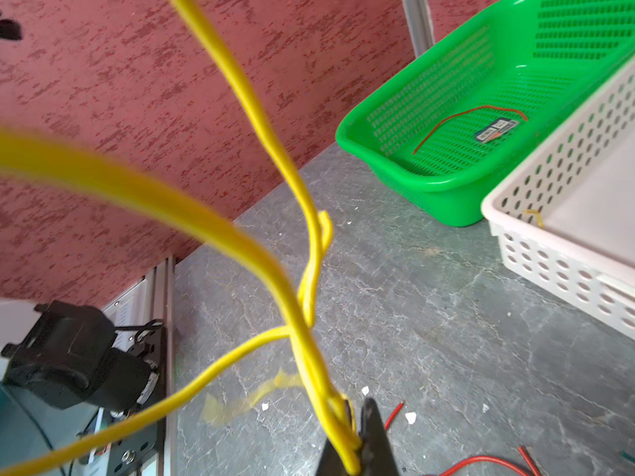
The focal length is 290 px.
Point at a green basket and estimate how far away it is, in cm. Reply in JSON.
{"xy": [533, 55], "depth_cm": 46.5}
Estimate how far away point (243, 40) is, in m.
0.53
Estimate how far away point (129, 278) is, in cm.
62.7
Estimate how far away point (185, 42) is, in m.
0.49
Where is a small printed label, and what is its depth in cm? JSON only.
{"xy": [501, 125], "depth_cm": 41.5}
